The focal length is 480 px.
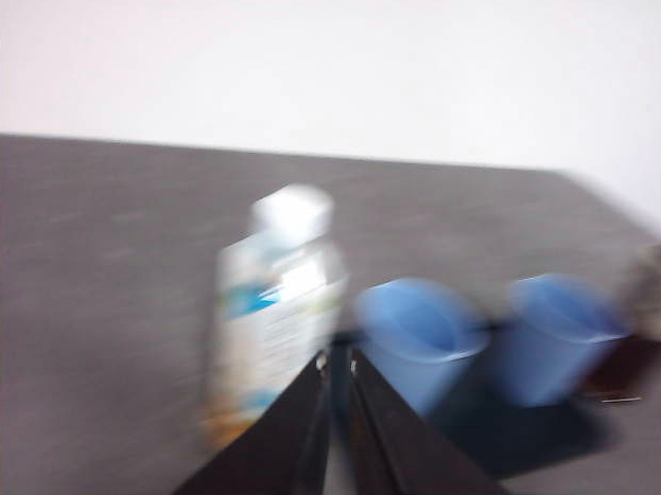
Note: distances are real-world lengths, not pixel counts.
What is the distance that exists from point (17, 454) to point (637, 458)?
19.92 inches

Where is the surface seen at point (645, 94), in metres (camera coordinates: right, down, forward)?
(0.692, -0.336, 1.048)

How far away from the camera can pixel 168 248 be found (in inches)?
20.86

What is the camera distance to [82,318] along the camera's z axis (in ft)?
1.40

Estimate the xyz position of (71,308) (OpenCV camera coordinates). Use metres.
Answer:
(-0.228, 0.054, 0.432)

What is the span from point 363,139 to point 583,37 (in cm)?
45.5

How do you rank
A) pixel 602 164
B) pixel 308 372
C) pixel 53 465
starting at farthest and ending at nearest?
pixel 602 164 → pixel 53 465 → pixel 308 372

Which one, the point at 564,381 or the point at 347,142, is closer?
the point at 564,381

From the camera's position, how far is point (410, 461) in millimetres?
73

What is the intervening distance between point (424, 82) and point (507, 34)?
0.532ft

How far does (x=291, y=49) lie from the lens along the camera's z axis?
0.70 m

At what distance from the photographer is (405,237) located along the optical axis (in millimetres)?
667

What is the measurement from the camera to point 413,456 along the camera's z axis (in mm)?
75

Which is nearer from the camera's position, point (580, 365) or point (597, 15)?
point (580, 365)

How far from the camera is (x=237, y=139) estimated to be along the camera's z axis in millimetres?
758

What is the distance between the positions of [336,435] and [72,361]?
21.8 cm

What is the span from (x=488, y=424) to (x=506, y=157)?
712 millimetres

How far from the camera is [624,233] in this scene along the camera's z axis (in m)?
0.86

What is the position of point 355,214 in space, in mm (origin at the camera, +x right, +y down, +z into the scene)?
(36, -47, 686)

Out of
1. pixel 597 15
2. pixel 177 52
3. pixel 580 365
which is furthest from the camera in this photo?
pixel 597 15

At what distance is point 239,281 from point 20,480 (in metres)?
0.20

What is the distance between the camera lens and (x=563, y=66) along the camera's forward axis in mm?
912

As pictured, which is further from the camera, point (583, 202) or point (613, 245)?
point (583, 202)
